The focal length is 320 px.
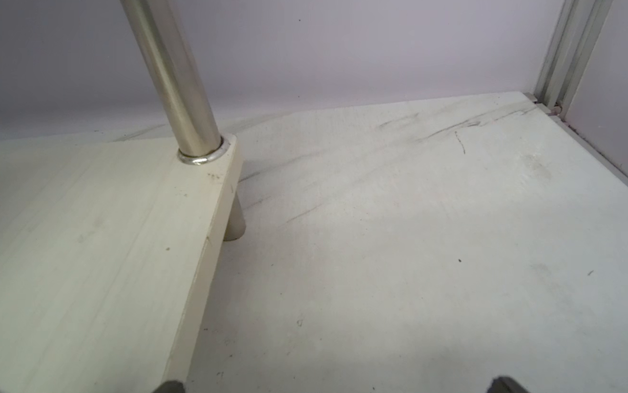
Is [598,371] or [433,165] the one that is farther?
[433,165]

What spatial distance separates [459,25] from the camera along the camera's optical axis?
1.191ft

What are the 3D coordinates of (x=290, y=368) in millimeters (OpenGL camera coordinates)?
(-12, -85, -167)

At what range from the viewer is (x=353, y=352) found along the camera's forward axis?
170 millimetres

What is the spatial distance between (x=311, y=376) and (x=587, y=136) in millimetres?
405

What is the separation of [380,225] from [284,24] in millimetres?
249

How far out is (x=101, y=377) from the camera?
0.11 meters

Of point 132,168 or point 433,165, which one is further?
point 433,165

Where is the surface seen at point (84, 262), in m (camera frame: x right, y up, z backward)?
(-0.101, -0.027, -0.146)

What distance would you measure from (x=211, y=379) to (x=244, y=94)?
32.5 centimetres

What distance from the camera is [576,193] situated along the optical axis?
24.6 centimetres

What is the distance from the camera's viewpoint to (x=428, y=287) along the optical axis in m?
0.20

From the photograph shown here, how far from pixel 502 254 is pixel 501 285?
0.082 ft

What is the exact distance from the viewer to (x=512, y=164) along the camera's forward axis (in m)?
0.28

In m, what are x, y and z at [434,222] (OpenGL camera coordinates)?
(0.091, -0.019, -0.236)

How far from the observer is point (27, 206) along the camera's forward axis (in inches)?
7.04

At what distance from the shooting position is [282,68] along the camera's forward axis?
39.5 centimetres

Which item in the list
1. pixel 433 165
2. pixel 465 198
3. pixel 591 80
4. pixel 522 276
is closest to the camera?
pixel 522 276

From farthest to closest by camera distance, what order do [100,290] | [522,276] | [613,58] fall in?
[613,58] → [522,276] → [100,290]

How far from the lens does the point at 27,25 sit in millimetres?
372

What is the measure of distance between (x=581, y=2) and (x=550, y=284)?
320 millimetres

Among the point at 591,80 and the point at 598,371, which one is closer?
the point at 598,371

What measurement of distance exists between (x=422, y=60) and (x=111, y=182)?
1.131 feet
